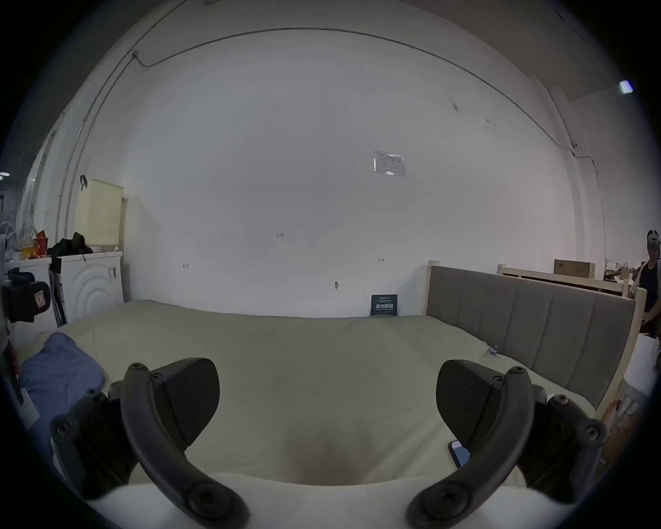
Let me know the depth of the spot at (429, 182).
About 117.2 centimetres from the camera.

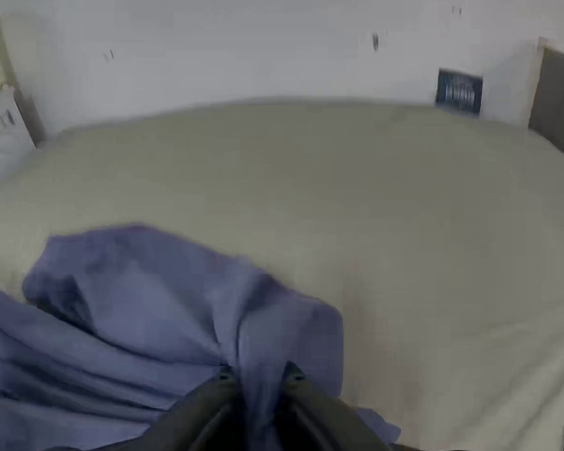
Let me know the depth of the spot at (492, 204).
About 35.2 centimetres from the camera.

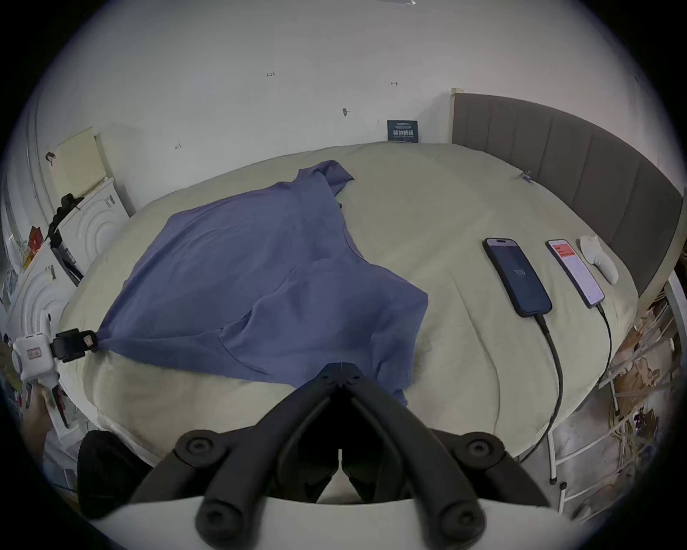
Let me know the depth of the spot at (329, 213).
About 34.9 centimetres from the camera.

